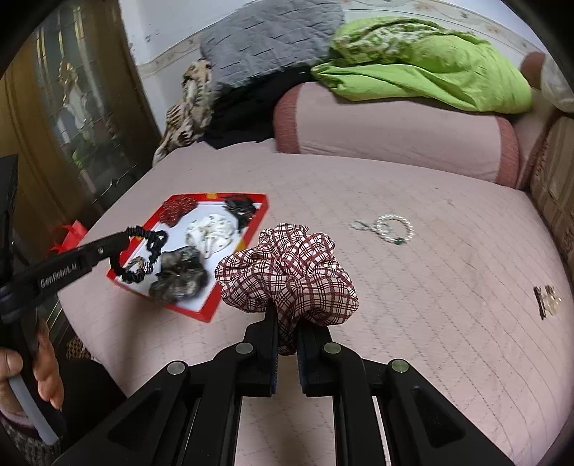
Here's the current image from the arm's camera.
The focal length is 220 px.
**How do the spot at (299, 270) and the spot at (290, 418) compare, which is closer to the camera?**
spot at (299, 270)

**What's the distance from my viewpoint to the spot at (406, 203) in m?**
0.376

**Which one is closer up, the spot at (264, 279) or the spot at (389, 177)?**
spot at (264, 279)

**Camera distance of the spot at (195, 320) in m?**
0.278

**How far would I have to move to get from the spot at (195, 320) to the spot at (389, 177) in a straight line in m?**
0.479

